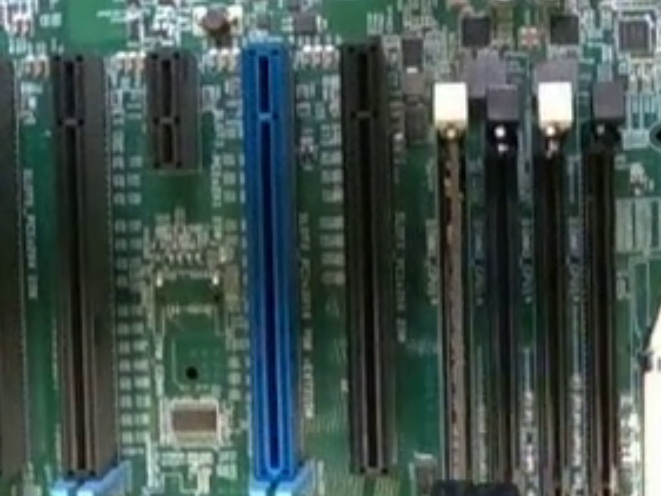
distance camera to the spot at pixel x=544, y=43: 193 millimetres
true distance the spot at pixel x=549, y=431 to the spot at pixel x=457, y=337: 28 millimetres
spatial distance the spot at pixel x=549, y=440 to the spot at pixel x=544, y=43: 85 millimetres
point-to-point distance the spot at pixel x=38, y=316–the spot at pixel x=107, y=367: 19 millimetres
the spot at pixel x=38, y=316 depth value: 211 millimetres
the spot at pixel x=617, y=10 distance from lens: 190 millimetres
